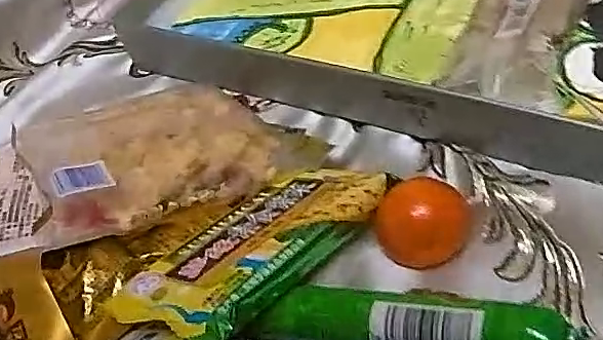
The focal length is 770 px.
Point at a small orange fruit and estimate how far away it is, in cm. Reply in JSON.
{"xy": [425, 219], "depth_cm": 26.5}
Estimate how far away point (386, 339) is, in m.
0.23
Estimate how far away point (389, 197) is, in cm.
27.5
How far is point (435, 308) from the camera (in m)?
0.23
